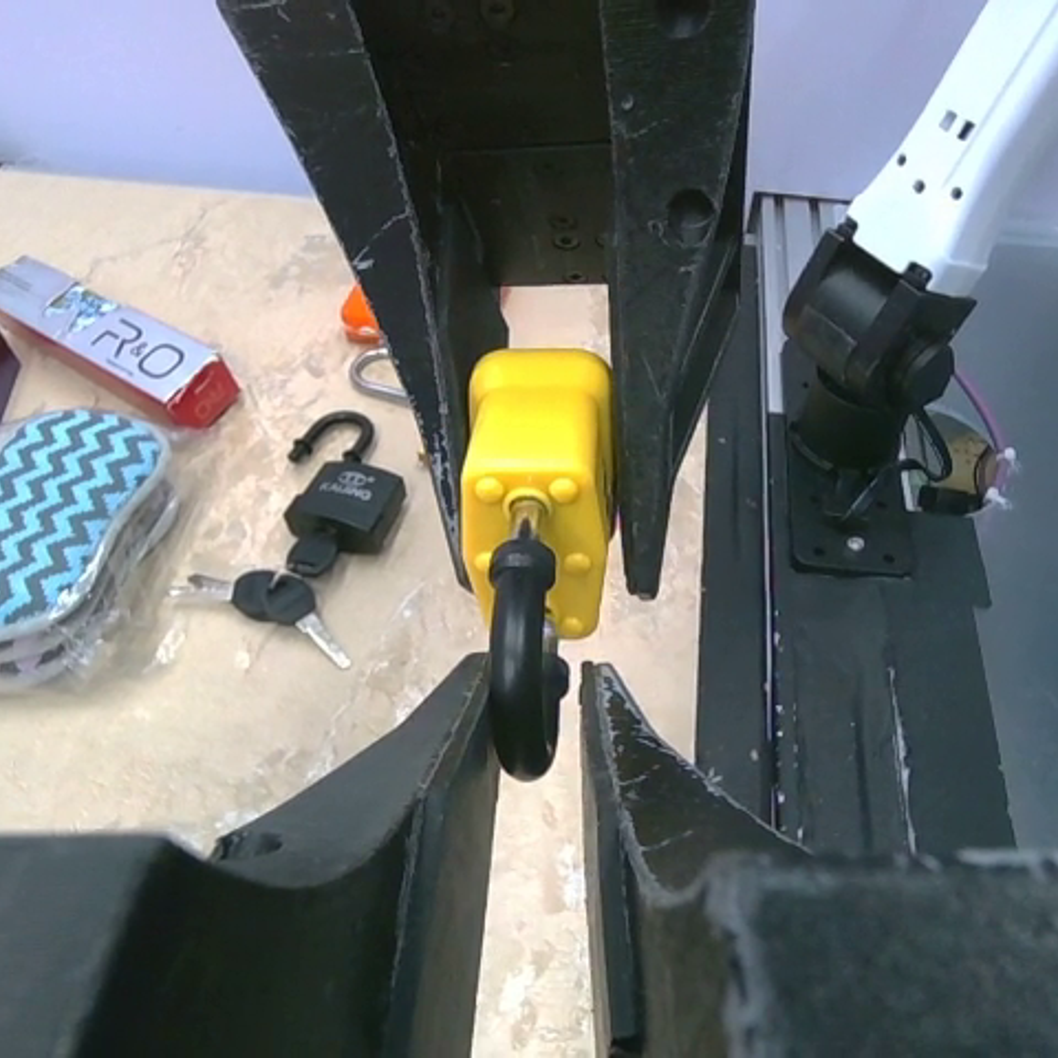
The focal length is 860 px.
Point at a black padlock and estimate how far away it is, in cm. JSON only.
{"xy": [344, 512], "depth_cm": 48.0}
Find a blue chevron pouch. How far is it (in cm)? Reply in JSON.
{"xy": [71, 479], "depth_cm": 45.0}
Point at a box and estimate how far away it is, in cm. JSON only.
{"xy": [139, 358], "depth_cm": 53.1}
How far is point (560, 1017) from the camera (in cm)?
35.7
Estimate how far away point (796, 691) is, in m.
0.451
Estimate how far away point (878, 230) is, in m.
0.428
